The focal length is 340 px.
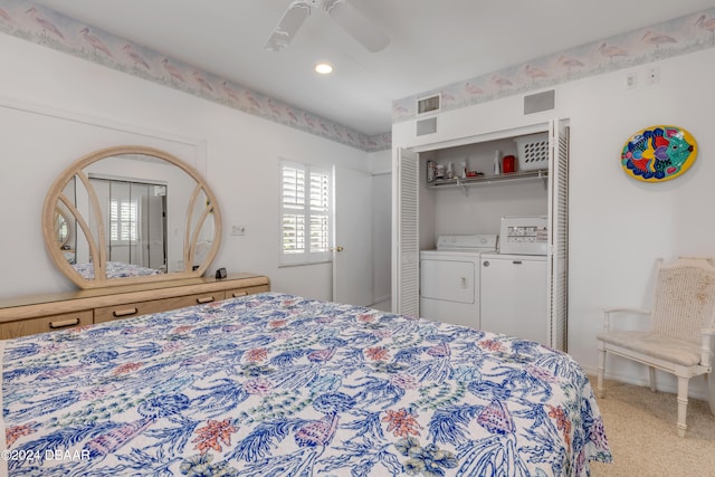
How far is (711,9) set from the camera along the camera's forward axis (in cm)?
225

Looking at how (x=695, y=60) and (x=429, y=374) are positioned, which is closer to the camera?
(x=429, y=374)

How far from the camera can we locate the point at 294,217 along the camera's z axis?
386 cm

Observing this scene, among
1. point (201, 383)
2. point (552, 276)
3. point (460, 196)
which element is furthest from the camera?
point (460, 196)

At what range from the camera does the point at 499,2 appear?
2.15m

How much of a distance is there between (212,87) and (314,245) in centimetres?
193

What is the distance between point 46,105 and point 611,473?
3806 mm

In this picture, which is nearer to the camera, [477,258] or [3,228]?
[3,228]

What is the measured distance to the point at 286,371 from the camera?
1.11 metres

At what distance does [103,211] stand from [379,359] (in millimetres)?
2374

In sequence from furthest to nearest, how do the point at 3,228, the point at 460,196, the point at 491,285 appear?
the point at 460,196
the point at 491,285
the point at 3,228

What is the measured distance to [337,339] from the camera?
4.72 ft

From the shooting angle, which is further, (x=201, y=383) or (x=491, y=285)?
(x=491, y=285)

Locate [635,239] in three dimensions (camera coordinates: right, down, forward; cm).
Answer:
(204, 1, 253)

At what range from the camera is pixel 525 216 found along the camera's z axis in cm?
348

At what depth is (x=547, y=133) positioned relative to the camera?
10.1ft

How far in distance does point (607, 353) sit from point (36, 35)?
457 cm

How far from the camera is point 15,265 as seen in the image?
211cm

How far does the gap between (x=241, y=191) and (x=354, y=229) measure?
1680 mm

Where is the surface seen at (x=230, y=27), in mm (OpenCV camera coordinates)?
(-880, -1466, 2385)

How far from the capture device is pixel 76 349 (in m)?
1.32

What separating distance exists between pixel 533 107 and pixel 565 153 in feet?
1.60

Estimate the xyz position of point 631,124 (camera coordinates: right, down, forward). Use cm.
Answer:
(202, -84, 253)
